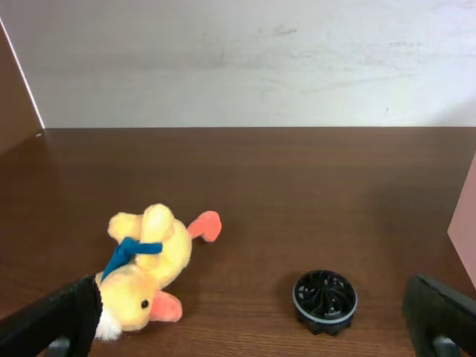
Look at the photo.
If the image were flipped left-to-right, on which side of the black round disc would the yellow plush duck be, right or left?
right
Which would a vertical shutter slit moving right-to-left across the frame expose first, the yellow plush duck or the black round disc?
the black round disc
